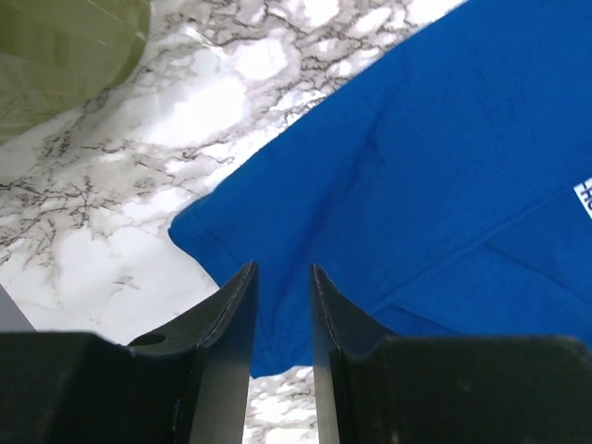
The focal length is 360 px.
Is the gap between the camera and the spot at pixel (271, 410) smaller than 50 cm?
yep
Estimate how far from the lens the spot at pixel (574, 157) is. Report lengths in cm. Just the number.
21.1
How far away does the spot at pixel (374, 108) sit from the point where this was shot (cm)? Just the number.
21.2
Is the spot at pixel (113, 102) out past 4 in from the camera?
yep
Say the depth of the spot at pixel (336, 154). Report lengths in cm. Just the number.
21.9
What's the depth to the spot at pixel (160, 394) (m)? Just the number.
0.052
